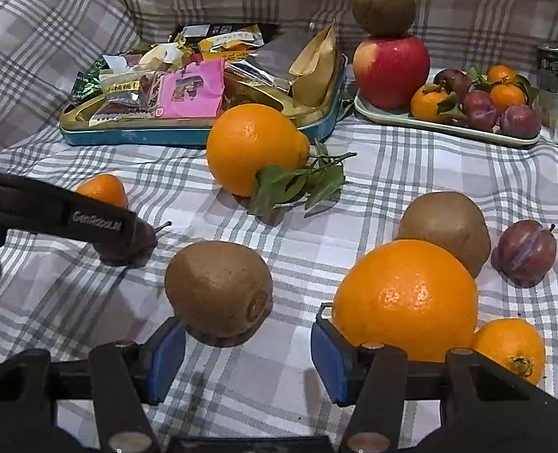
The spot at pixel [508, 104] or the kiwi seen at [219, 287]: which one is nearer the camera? The kiwi seen at [219, 287] sits closer.
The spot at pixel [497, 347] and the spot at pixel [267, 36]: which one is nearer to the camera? That's the spot at pixel [497, 347].
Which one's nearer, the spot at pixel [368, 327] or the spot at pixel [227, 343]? The spot at pixel [368, 327] is closest.
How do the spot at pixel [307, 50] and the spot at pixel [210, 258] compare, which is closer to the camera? The spot at pixel [210, 258].
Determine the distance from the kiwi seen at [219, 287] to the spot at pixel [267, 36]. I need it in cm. I'd say 36.1 centimeters.
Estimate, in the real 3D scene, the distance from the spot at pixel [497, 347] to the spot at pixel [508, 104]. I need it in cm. Somewhere around 27.7 centimeters.
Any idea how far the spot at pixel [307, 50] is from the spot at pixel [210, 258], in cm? approx 24.5 centimeters
